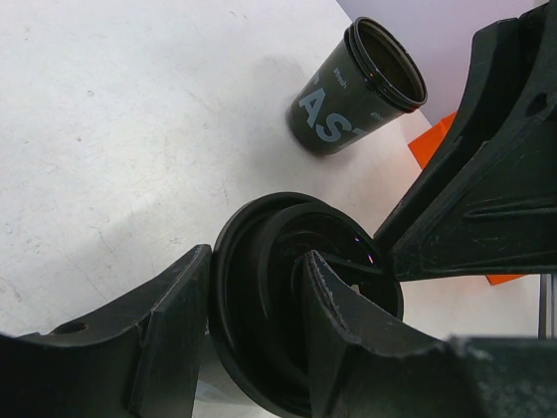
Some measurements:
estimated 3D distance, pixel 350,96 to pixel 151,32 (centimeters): 16
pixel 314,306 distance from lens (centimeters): 10
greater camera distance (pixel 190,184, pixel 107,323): pixel 190,184
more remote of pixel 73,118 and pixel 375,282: pixel 73,118
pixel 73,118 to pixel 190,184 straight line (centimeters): 8
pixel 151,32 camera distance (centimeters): 30
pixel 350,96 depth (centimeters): 31
